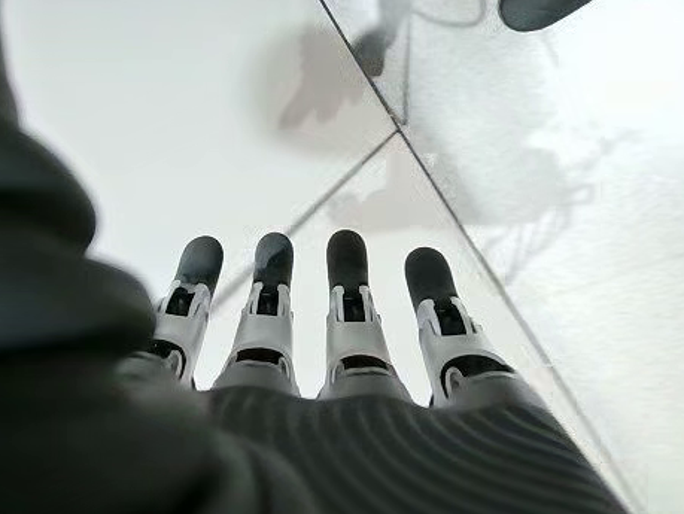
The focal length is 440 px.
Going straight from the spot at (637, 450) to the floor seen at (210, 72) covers 70.4 cm.
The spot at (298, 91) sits 39.1 cm from the camera.
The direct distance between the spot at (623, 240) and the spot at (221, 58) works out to 49.1 cm.
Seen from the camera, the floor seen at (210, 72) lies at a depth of 32.9 cm.
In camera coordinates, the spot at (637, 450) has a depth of 64.4 cm.
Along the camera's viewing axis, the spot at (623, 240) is 56.0 cm out.
